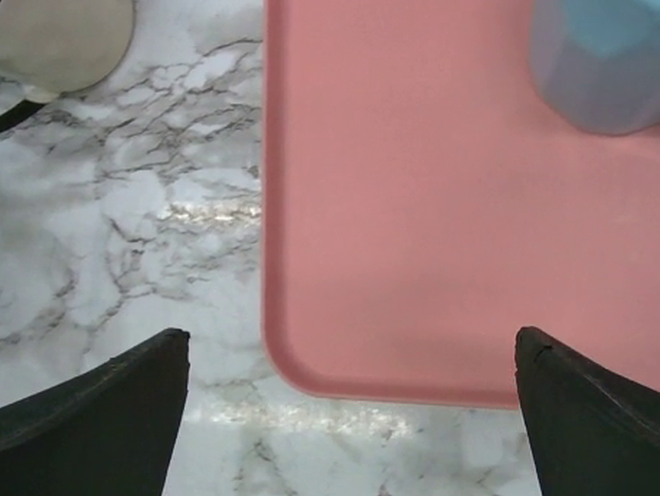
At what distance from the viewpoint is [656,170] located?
0.817ft

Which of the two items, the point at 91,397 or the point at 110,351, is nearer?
the point at 91,397

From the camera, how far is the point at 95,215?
341 mm

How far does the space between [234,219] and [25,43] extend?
0.127 m

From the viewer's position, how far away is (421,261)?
282 mm

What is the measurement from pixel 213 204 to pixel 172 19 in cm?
10.8

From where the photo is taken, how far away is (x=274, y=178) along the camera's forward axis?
30.2 centimetres

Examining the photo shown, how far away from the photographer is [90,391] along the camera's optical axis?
0.104 meters

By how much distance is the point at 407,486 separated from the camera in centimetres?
28.4

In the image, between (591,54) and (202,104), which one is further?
(202,104)

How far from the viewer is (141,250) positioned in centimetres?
33.1

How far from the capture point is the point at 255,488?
30.8cm

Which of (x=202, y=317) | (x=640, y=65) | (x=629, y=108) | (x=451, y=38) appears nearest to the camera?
(x=640, y=65)

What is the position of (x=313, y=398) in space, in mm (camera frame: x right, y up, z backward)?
(-9, -80, -300)

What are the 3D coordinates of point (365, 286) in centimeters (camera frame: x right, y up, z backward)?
(1.8, -2.0, -29.0)

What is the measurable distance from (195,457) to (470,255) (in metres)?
0.190

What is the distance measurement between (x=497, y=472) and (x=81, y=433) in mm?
228
